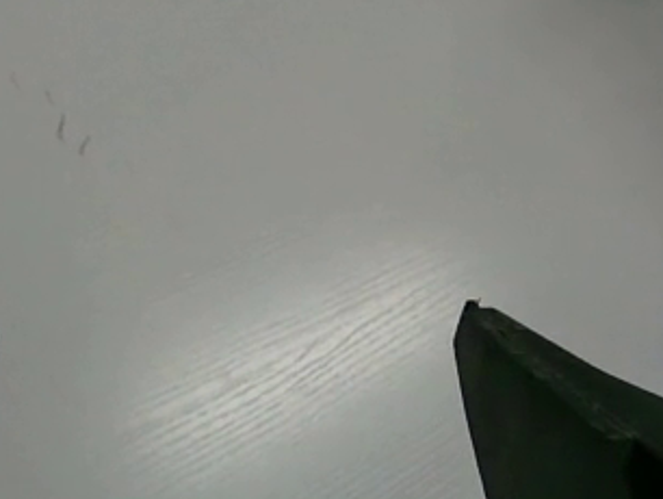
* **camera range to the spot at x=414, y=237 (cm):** 54
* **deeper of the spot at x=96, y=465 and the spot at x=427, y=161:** spot at x=427, y=161
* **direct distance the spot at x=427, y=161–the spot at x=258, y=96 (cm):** 12
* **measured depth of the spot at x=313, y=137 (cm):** 54
